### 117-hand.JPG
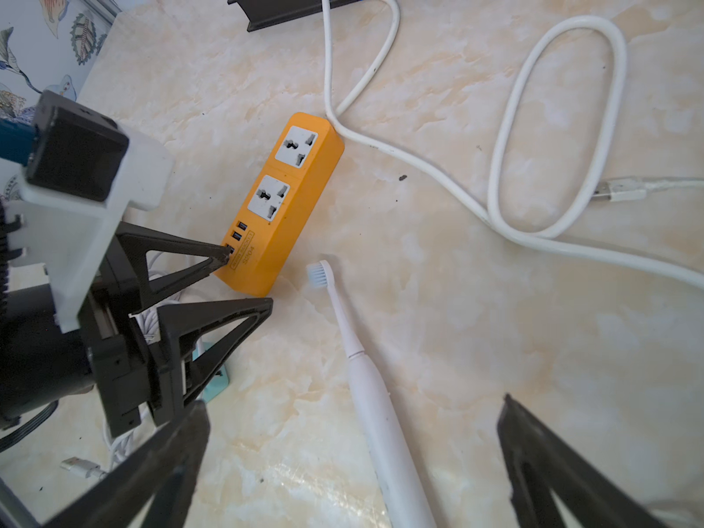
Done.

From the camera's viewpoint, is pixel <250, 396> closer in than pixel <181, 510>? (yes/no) No
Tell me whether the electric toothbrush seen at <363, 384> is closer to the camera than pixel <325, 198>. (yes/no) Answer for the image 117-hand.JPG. Yes
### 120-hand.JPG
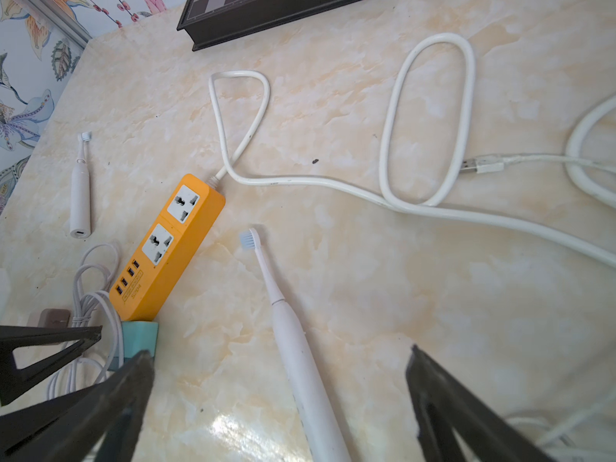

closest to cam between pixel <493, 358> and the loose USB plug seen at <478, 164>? Closer: pixel <493, 358>
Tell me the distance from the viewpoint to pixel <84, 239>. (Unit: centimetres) Looks like 35.5 cm.
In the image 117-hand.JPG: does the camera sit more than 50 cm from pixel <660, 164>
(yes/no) No
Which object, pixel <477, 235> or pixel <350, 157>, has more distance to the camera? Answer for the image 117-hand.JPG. Looks like pixel <350, 157>.
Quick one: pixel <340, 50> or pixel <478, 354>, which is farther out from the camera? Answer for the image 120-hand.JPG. Farther: pixel <340, 50>
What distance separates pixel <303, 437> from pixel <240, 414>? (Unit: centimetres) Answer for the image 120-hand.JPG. Straight line: 5.7 cm.
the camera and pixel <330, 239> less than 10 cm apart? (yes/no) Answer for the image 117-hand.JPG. No
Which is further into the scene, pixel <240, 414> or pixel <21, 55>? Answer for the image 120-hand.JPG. Pixel <21, 55> is farther.
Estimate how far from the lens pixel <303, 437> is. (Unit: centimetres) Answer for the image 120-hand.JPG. 20.3 cm, roughly.
